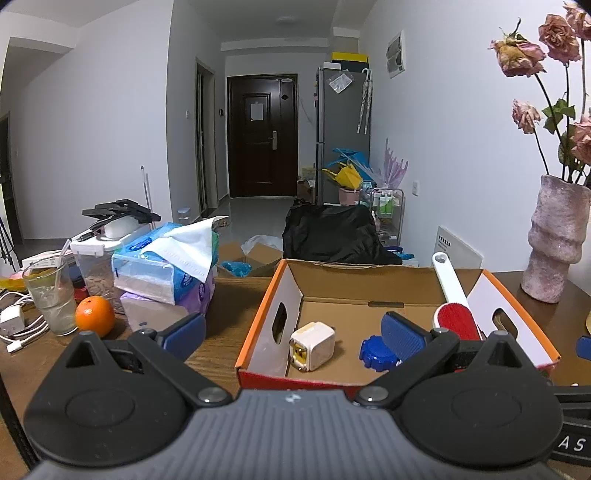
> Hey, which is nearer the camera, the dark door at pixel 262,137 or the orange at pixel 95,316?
The orange
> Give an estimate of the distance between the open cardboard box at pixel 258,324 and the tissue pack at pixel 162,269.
Approx. 0.130 m
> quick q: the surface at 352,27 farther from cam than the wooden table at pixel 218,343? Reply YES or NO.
YES
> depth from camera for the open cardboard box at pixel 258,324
Approx. 0.262 m
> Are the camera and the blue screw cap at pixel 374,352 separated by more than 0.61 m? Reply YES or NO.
NO
